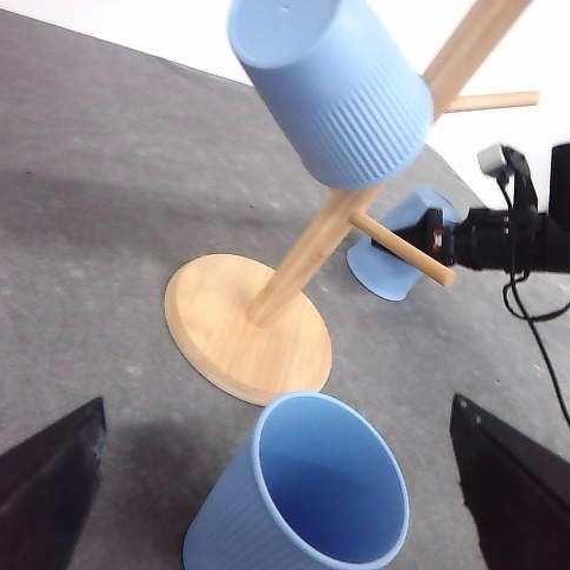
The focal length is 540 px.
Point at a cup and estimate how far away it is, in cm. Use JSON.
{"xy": [309, 495], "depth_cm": 30.7}
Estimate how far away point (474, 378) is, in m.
0.587
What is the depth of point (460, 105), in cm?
33.2
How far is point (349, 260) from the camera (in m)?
0.619
